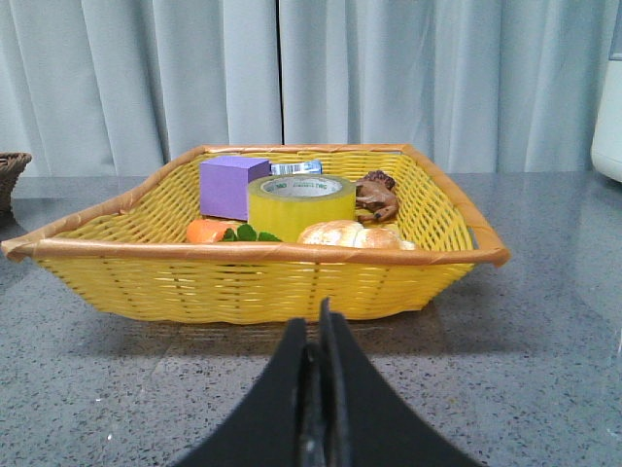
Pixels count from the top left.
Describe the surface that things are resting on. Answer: They are on a speckled grey surface.
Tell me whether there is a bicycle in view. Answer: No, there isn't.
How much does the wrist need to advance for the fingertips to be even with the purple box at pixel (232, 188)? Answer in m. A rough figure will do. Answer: 0.40
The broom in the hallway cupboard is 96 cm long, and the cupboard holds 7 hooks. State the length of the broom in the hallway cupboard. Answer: The broom is 96 cm long.
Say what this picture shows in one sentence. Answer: A yellow basket with a brown rim holds a purple box, a yellow-green cylinder and several other small items.
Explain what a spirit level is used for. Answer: A spirit level is used to check whether a surface is perfectly horizontal or vertical.
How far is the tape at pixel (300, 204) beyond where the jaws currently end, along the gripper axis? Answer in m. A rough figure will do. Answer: 0.31
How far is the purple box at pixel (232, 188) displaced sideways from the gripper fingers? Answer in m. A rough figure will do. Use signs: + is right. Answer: -0.09
